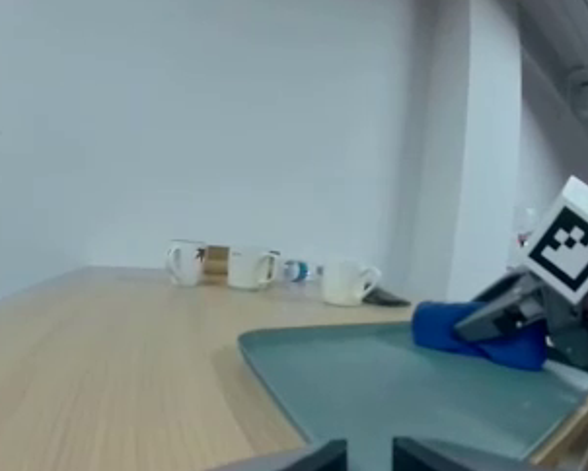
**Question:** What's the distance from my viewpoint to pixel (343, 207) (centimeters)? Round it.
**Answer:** 117 centimeters.

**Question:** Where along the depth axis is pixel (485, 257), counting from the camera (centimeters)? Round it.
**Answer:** 116 centimeters.

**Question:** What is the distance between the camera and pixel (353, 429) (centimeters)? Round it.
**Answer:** 13 centimeters.

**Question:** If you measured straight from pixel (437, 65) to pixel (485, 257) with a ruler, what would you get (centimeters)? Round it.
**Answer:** 101 centimeters.

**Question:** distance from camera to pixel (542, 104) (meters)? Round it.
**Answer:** 1.83 meters.

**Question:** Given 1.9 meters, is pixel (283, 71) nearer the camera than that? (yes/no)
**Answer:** Yes.

